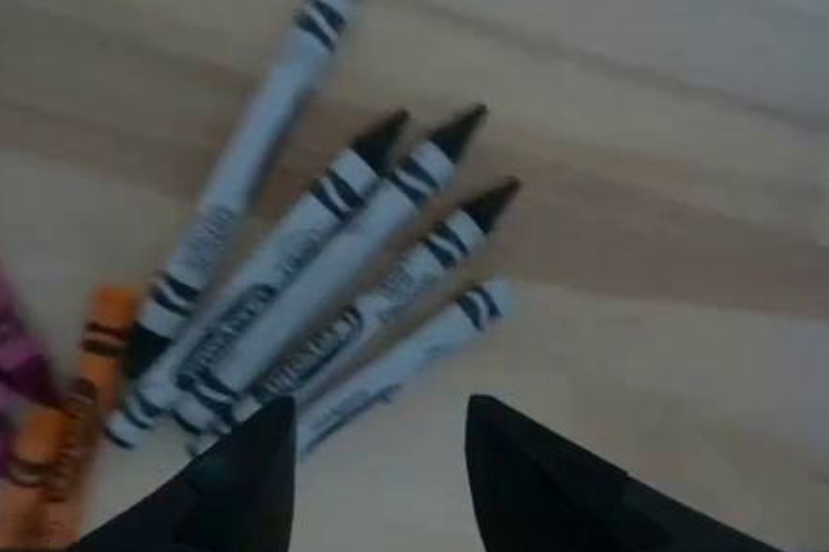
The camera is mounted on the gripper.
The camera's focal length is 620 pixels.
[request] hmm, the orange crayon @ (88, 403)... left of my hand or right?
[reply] Left.
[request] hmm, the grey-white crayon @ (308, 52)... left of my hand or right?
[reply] Left.
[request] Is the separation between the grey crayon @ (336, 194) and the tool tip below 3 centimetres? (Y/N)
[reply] N.
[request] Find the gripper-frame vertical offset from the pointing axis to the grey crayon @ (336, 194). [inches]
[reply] 1.3 inches up.
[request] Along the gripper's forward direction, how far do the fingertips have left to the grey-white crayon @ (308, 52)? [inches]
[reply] 1.4 inches.
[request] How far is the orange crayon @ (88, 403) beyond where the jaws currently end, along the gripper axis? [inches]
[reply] 0.8 inches.
